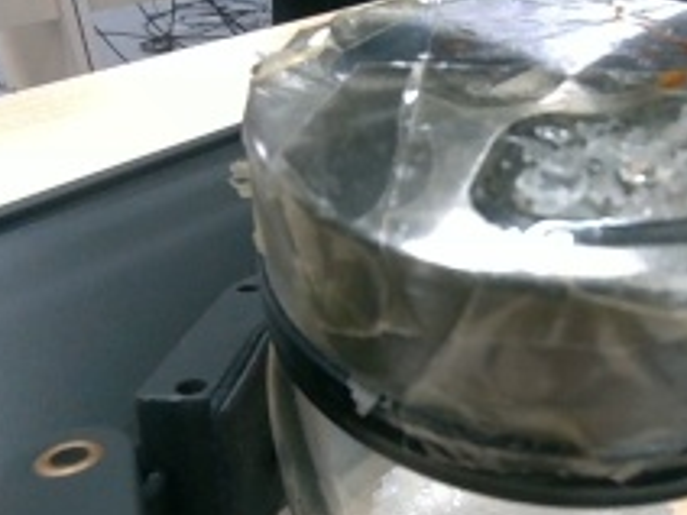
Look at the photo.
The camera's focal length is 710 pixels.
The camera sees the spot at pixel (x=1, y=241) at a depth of 34.6 centimetres.
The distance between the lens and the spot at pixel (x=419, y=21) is 7.9 centimetres.
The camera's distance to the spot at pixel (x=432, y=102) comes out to 6.5 centimetres.
